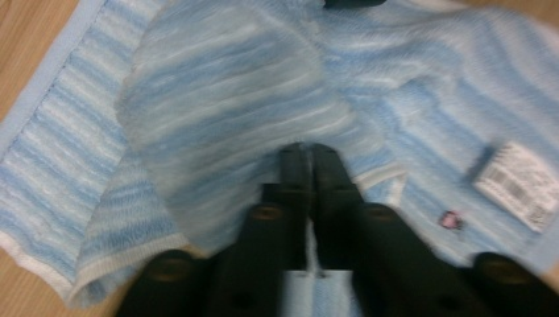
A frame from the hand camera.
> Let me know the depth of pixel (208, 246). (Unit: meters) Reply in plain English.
The camera is 0.129 meters from pixel (208, 246).
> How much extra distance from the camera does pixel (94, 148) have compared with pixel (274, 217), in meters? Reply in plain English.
0.088 meters farther.
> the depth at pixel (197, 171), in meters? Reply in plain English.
Looks like 0.132 meters.
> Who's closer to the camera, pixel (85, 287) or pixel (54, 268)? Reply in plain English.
Pixel (85, 287) is the nearer one.
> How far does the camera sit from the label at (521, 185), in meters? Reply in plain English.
Depth: 0.138 meters.
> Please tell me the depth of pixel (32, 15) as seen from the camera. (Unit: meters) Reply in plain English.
Roughly 0.163 meters from the viewpoint.
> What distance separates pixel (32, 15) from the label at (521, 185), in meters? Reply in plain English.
Close to 0.278 meters.
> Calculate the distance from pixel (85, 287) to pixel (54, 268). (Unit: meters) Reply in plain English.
Roughly 0.043 meters in a straight line.
